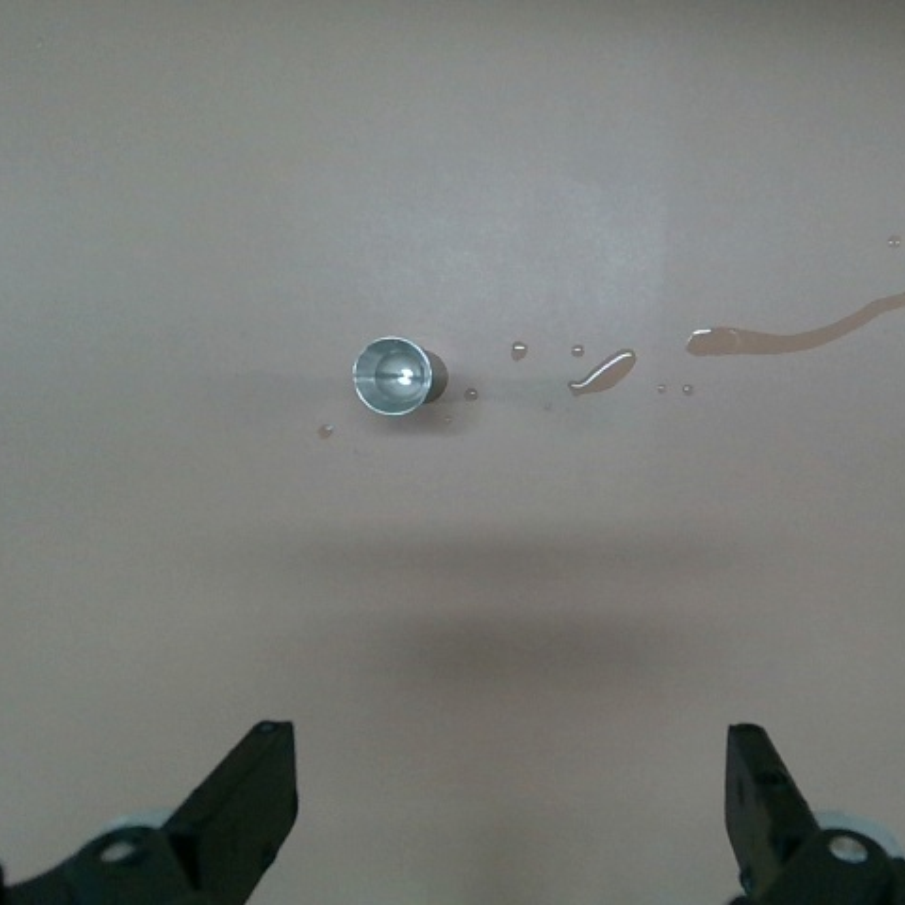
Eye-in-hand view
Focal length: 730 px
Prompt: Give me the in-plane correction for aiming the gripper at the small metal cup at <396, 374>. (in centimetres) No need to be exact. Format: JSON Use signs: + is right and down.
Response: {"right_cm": -10, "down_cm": -9}

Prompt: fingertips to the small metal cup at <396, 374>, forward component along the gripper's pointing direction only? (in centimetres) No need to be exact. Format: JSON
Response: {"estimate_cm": 31}

